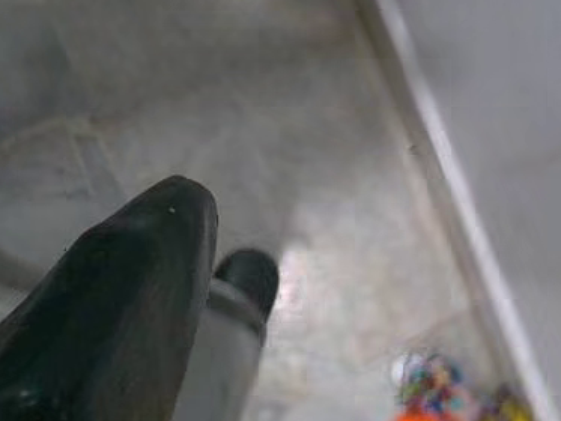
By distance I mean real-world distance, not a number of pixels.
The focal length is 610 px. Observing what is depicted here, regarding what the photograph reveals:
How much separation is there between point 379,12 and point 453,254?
10.25 inches

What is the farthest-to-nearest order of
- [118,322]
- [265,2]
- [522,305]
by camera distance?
[265,2] → [522,305] → [118,322]

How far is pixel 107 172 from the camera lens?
0.635 m

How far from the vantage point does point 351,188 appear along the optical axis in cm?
62.9

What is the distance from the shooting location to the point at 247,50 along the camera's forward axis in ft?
2.044

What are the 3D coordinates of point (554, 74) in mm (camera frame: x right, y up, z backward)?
(148, 73, -310)

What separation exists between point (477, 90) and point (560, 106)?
11.8cm

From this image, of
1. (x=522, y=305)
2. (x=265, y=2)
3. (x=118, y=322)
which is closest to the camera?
(x=118, y=322)

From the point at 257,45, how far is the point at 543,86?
355 millimetres

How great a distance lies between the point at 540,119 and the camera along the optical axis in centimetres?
35.0

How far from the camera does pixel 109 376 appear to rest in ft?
0.211

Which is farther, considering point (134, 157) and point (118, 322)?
point (134, 157)

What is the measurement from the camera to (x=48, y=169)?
25.03 inches

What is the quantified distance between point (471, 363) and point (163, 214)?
609mm

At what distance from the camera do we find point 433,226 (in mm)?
628

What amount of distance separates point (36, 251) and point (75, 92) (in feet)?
0.537

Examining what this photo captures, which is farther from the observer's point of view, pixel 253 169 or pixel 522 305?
pixel 253 169

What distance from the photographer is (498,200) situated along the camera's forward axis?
1.630 feet

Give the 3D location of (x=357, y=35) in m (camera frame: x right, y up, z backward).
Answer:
(0.079, 0.181, -0.616)

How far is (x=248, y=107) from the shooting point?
627 millimetres

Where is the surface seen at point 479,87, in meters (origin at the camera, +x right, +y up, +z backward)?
(0.145, 0.089, -0.427)

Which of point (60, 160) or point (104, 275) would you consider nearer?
point (104, 275)
